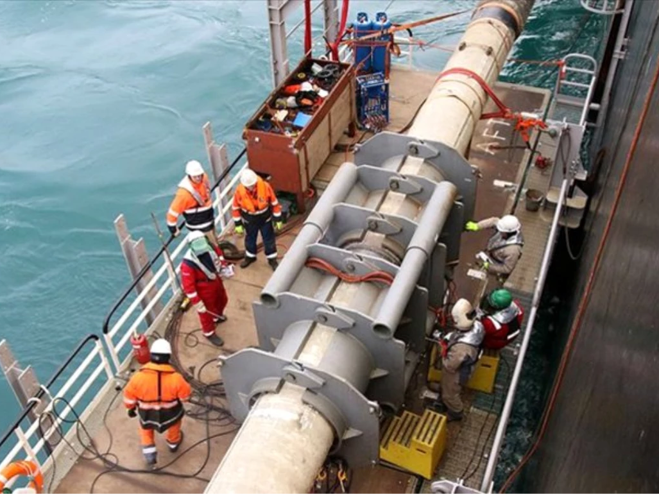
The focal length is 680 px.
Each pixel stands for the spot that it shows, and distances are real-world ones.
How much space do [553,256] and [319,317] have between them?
8.64m

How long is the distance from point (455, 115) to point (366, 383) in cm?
449

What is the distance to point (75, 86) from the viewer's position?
2788 cm

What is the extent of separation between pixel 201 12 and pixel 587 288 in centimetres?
2909

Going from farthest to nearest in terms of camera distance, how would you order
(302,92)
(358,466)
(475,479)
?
1. (302,92)
2. (475,479)
3. (358,466)

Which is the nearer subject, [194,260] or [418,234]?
[418,234]

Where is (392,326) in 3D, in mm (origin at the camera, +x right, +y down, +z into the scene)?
(630, 800, 6797)

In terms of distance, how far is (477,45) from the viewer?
1154 cm

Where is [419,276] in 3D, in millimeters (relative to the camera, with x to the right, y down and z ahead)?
(1041, 343, 7808)

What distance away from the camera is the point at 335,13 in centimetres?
1709

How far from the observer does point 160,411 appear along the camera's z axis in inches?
325

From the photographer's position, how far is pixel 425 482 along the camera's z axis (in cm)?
855

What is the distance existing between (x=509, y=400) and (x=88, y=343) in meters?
12.8

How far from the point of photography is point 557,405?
9413 millimetres

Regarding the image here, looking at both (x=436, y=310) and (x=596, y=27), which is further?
(x=596, y=27)

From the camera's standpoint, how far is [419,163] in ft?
29.5

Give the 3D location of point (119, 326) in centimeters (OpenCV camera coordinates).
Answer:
(-316, 119, 1018)

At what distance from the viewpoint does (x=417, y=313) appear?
7937 millimetres

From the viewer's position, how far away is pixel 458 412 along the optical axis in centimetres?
912

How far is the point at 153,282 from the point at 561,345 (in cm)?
763

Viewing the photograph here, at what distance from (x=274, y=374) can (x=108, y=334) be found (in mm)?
3990

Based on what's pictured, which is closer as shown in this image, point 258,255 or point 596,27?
point 258,255

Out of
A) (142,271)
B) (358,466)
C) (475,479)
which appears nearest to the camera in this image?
(358,466)
